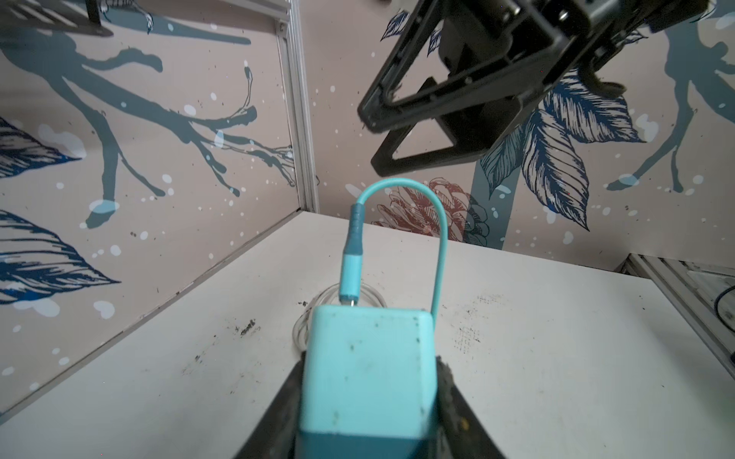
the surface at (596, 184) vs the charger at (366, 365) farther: the surface at (596, 184)
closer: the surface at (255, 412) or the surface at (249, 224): the surface at (255, 412)
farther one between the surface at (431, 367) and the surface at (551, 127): the surface at (551, 127)
